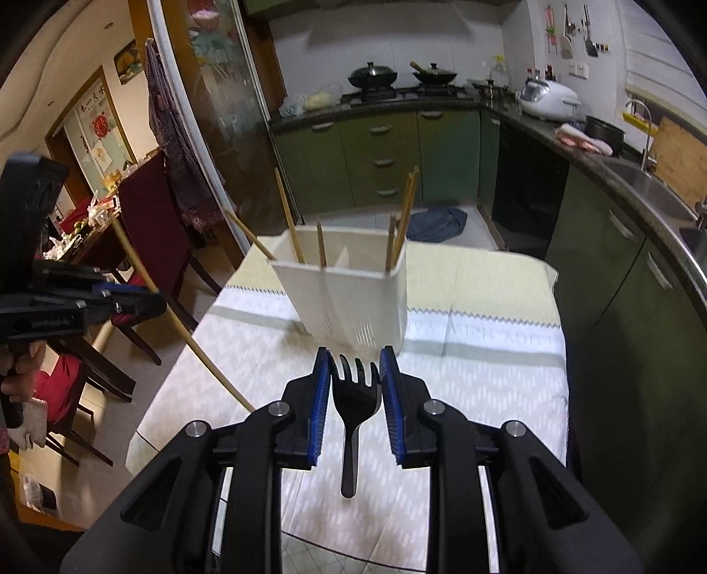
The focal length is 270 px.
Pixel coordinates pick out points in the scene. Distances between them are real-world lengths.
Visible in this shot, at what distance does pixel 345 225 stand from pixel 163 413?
1694 millimetres

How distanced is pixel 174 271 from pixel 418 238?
4.565ft

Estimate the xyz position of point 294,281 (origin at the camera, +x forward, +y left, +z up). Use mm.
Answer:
(288, 61, 11)

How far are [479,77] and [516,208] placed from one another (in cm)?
125.2

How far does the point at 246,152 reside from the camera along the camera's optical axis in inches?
47.00

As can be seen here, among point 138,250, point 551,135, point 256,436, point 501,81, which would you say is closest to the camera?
point 256,436

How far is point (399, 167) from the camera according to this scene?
1.585 metres

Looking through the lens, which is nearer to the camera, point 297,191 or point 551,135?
point 551,135

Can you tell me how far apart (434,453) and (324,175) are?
1804 mm

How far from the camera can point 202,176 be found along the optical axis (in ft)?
3.341

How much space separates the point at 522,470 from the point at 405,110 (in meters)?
1.678

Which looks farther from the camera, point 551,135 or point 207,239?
point 207,239

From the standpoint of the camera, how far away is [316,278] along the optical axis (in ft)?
0.887

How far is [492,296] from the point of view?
1.266 ft

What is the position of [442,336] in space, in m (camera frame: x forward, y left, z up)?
(0.358, -0.125, -0.061)

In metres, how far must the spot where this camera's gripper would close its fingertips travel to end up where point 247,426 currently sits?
0.068

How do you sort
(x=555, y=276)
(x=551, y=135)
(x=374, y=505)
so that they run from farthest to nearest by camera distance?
(x=551, y=135)
(x=555, y=276)
(x=374, y=505)

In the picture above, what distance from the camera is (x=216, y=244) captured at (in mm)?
2074

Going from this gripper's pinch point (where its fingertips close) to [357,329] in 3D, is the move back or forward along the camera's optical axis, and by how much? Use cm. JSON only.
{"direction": "forward", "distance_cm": 19.6}

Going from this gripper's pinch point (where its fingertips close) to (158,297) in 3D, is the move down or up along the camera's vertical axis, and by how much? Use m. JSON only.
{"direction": "up", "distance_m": 0.033}

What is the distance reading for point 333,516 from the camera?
22.4cm

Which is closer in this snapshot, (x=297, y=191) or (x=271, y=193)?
(x=271, y=193)

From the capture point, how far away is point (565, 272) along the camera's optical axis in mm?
774

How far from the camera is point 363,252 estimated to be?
300mm

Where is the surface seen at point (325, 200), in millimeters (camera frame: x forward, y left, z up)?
(1817, 181, 636)

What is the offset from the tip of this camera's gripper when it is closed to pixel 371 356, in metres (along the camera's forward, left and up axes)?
(0.232, -0.026, -0.051)

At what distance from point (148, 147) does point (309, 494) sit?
3.052 metres
